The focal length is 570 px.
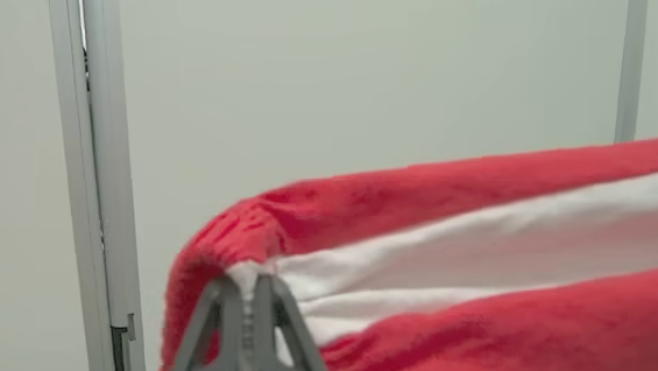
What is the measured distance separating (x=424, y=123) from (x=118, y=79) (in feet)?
1.565

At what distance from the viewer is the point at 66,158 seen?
59.8 cm

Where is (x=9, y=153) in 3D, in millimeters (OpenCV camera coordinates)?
(-326, -35, 558)

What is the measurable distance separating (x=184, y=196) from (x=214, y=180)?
45 millimetres

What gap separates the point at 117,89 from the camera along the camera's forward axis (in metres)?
0.621

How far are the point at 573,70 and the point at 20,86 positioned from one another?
3.120 feet

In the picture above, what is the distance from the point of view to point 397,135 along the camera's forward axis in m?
0.882

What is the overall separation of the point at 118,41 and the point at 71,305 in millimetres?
297

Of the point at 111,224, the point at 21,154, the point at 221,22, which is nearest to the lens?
the point at 21,154

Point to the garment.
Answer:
(561,354)

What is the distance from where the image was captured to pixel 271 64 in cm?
73.8

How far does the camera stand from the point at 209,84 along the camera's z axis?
0.688m

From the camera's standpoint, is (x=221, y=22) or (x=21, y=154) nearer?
(x=21, y=154)

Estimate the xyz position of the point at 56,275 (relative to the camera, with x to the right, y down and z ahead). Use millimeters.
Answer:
(-301, 98, 597)

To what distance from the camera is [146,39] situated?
635 millimetres

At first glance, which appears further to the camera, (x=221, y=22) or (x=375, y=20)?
(x=375, y=20)

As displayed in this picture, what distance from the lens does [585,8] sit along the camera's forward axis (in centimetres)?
112.3

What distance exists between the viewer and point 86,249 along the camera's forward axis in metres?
0.619
